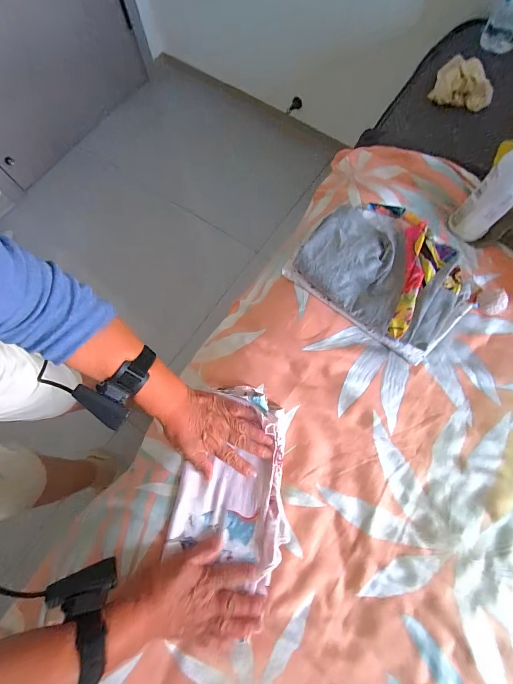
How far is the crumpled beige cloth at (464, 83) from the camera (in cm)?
65.6
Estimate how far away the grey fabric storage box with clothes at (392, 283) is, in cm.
47.2
